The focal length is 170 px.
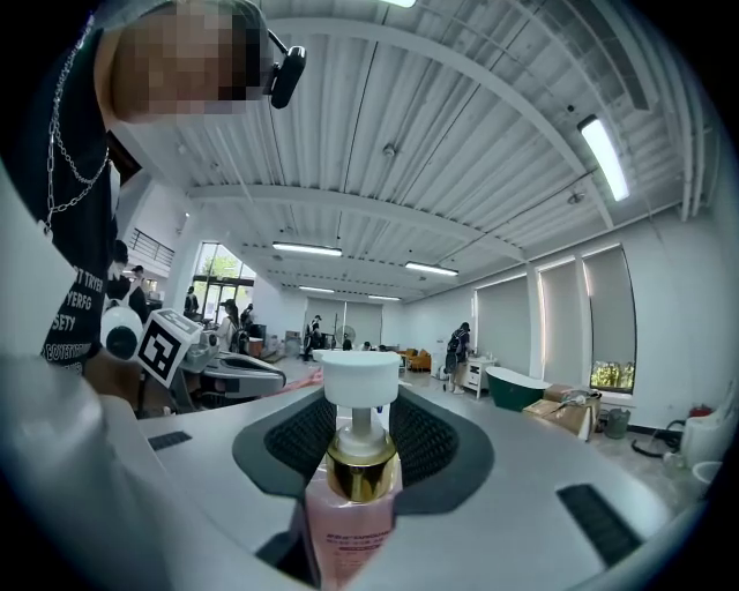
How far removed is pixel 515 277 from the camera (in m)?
3.072

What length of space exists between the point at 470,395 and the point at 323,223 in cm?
450.7

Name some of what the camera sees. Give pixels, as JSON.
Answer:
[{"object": "pink pump bottle", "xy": [348, 525]}]

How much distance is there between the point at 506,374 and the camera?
257.1cm

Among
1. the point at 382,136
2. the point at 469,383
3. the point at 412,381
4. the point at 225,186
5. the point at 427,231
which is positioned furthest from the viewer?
the point at 412,381

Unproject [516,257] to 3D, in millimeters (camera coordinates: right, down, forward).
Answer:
(2826, -743, 2586)

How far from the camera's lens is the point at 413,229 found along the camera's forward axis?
262.3cm

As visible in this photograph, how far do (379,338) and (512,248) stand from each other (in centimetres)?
474.6

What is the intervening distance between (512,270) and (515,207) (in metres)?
2.039

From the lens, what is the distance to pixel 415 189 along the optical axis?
180.7 cm

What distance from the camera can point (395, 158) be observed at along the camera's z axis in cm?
141.0

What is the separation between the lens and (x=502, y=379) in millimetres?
2372

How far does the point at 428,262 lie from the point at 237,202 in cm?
388.0

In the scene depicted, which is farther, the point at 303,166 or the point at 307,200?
the point at 307,200

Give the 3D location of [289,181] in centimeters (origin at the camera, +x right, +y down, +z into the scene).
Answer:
(-90.9, -139.0, 175.1)

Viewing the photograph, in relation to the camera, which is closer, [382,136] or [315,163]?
[382,136]

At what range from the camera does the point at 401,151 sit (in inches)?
52.08

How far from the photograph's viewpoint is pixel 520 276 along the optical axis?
2952mm
